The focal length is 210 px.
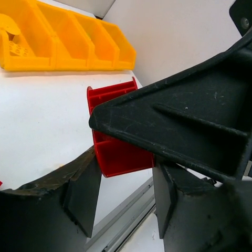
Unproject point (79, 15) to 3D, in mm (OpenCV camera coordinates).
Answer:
(-143, -342, 643)

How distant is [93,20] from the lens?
692 mm

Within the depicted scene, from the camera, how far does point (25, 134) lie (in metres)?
0.400

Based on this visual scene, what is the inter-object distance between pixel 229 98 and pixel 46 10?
60.5cm

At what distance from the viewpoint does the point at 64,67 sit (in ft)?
1.767

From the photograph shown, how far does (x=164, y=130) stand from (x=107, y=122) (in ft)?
0.096

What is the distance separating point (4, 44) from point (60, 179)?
0.425 m

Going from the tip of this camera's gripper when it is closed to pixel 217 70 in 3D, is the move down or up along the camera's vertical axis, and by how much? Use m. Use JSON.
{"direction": "up", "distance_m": 0.046}

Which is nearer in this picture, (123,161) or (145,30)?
(123,161)

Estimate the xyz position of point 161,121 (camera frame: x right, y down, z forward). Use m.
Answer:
(0.018, -0.002, 0.104)

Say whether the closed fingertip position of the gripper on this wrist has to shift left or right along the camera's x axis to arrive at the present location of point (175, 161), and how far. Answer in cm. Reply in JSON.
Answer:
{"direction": "right", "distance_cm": 2.4}

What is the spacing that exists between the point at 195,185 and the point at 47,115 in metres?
0.432

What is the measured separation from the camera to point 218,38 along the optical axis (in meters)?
0.679

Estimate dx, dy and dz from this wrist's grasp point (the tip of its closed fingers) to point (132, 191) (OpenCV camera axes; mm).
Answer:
(15, 143, 353)

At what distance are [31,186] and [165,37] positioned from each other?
0.822 meters

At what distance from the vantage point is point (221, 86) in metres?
0.103

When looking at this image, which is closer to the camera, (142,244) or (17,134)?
(17,134)

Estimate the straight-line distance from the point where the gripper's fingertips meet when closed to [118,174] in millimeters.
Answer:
28

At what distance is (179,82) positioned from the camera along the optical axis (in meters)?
0.104

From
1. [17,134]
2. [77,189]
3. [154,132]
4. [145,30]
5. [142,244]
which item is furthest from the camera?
[145,30]

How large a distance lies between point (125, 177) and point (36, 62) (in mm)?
338

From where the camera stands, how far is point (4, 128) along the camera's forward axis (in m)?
0.381

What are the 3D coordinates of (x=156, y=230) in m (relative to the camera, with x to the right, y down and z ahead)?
(0.071, 0.245, 0.474)

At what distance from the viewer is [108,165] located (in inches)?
4.79

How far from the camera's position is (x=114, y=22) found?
0.915 m

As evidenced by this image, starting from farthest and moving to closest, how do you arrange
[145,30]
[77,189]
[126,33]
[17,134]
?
[126,33], [145,30], [17,134], [77,189]

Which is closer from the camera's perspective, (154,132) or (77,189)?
(77,189)
